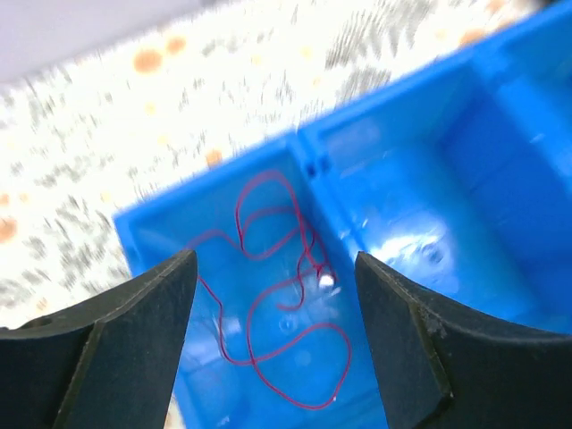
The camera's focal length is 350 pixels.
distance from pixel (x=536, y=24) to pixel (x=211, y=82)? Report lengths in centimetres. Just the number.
31.2
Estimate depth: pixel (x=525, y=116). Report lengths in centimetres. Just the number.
24.3
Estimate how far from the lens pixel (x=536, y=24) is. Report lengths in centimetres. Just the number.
26.0
